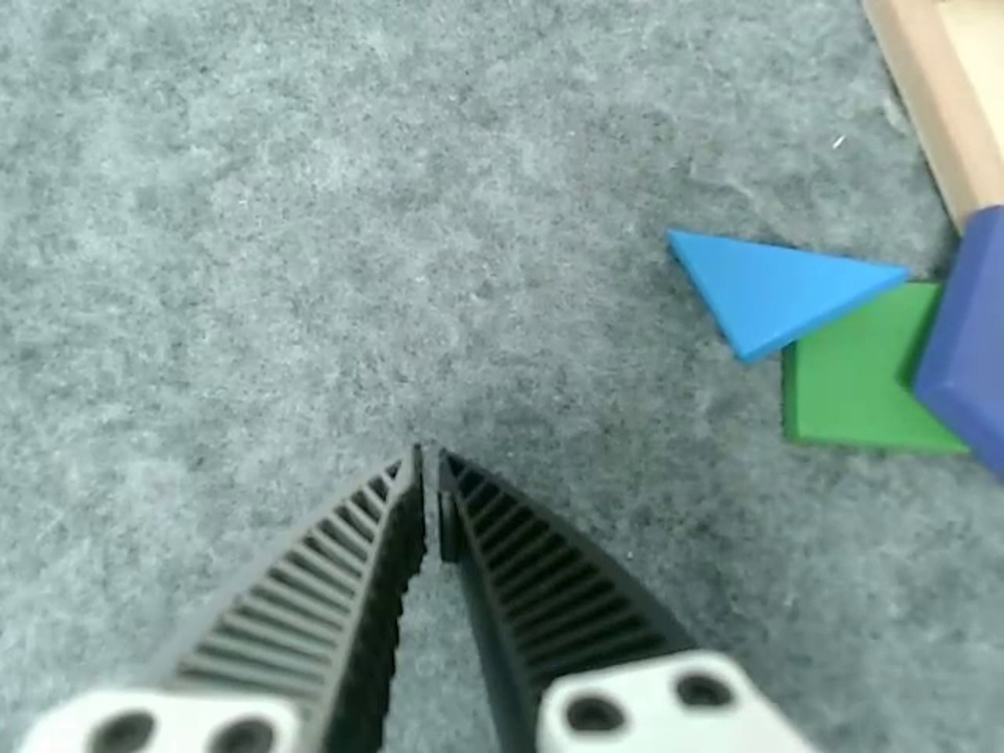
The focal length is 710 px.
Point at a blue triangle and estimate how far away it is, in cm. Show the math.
Position in the image: (778, 291)
Edge pixels: (774, 350), (790, 248)
Span in the image = √((790 − 774)² + (350 − 248)²) = 103 px
Actual span ≈ 2.0 cm
Distance = focal length × actual span / span in the image = 710 × 2.0 / 103 = 13.8 cm
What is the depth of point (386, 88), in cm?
16.0
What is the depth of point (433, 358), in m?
0.147
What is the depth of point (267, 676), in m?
0.079
